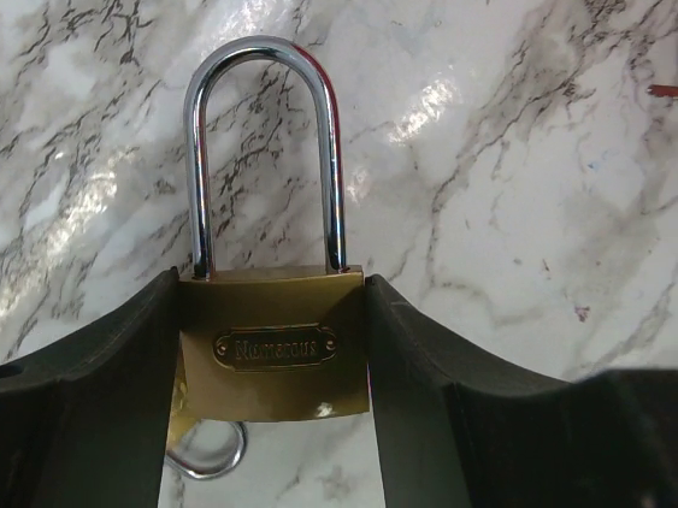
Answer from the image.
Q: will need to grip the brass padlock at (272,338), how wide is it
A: About 0.045 m, judging by the image.
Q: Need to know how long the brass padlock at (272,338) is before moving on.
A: Somewhere around 0.114 m.
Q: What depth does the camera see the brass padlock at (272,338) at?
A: Close to 0.137 m.
